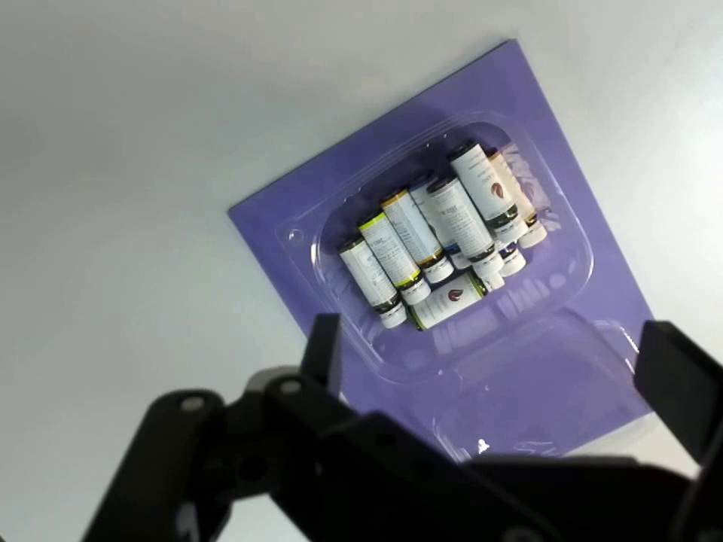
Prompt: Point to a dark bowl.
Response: I'd need a view that shows the dark bowl, and this one doesn't.

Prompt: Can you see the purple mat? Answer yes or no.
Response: yes

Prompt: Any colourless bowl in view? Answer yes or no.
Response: yes

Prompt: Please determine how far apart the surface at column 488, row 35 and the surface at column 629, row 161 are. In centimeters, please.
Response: about 14.3 centimetres

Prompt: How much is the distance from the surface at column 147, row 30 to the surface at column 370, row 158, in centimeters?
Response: about 19.2 centimetres

